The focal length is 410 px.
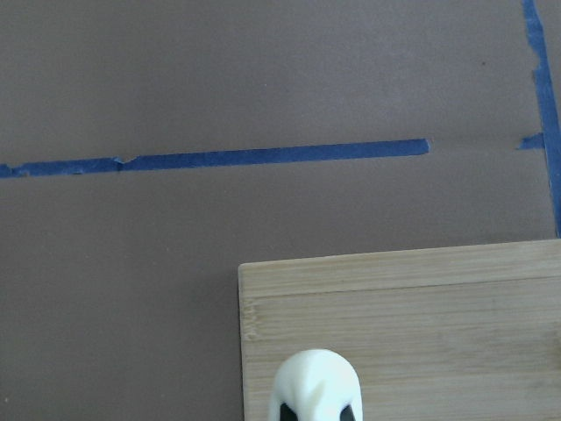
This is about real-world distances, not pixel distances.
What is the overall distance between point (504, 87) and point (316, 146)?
0.123 m

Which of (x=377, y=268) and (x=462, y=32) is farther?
(x=462, y=32)

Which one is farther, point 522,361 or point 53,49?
point 53,49

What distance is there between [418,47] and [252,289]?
18.6cm

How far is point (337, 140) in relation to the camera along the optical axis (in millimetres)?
257

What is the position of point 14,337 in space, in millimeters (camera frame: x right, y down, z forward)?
(-169, 81, 256)

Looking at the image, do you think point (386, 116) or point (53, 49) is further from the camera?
point (53, 49)

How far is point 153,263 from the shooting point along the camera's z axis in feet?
0.837

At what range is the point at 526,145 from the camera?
245 mm

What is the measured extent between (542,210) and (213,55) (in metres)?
0.229

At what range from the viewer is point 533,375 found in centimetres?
20.6

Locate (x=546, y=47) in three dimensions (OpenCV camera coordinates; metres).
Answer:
(0.167, -0.102, 0.254)

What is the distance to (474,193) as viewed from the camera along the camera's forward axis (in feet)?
0.797

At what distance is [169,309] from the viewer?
24.9 centimetres

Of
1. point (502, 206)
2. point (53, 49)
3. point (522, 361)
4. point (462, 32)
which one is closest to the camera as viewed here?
point (522, 361)

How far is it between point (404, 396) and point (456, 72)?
0.196 m

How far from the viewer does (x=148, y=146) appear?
0.269m

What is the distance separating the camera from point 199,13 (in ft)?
0.930

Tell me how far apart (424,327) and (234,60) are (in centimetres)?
20.4

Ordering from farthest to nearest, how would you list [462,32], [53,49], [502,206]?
[53,49] > [462,32] > [502,206]

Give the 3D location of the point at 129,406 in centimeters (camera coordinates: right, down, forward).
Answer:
(-9.1, 11.8, 24.1)

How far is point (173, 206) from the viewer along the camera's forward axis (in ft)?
0.854

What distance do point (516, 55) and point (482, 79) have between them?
2.7 centimetres
